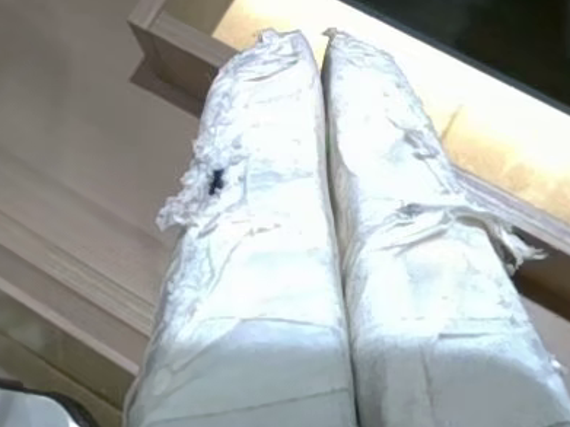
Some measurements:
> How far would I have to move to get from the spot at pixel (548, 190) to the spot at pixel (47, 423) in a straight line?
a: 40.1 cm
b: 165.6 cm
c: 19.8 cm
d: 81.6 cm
a
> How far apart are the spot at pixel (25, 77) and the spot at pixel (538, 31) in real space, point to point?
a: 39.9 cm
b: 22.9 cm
a
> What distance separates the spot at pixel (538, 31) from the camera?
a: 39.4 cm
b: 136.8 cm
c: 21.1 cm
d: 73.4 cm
d
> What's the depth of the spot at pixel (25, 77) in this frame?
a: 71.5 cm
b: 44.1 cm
a
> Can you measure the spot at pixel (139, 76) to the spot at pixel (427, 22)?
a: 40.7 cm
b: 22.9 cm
b
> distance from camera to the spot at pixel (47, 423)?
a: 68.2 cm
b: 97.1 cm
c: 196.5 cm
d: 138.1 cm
a
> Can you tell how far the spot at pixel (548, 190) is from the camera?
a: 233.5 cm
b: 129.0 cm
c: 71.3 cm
c
